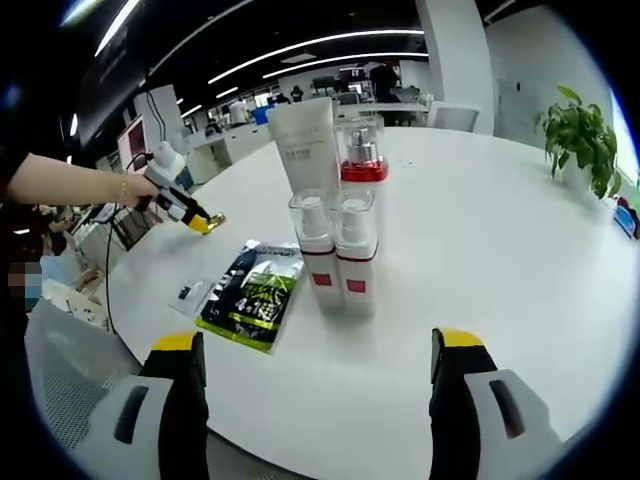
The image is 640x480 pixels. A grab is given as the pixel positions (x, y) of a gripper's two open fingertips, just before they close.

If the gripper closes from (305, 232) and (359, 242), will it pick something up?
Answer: No

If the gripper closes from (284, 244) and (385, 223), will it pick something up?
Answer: Yes

